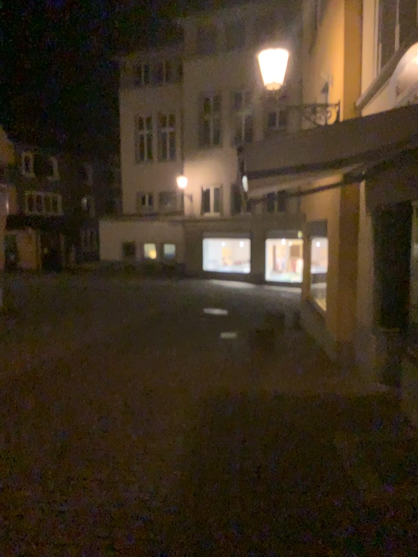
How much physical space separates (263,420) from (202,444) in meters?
0.84

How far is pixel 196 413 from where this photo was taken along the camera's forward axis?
4621 millimetres

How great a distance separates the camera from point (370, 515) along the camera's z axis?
2.80 m

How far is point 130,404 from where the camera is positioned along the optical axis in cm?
466

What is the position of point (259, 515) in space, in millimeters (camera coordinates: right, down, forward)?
(310, 1479, 2854)

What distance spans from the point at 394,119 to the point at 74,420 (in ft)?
11.5

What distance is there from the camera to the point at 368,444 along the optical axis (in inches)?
152

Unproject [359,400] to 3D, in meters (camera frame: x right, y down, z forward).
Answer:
(1.58, 1.34, 4.90)

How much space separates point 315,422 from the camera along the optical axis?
14.4 ft

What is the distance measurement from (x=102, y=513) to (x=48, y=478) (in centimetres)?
56

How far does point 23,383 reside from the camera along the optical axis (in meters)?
4.92

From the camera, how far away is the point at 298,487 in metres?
3.19

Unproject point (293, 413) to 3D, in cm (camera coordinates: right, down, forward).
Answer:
(85, 140, 465)

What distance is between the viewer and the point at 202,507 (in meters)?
2.96

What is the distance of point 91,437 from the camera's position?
3.85 m
